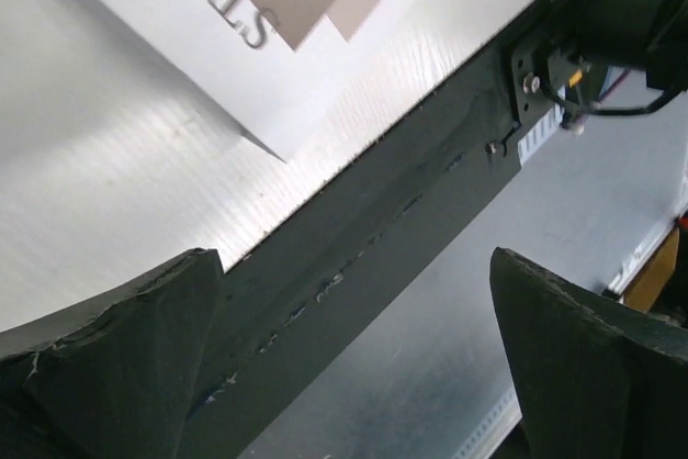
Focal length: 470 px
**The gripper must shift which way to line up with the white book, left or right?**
Left for the white book.

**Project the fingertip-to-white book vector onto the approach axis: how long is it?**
It's 0.090 m.

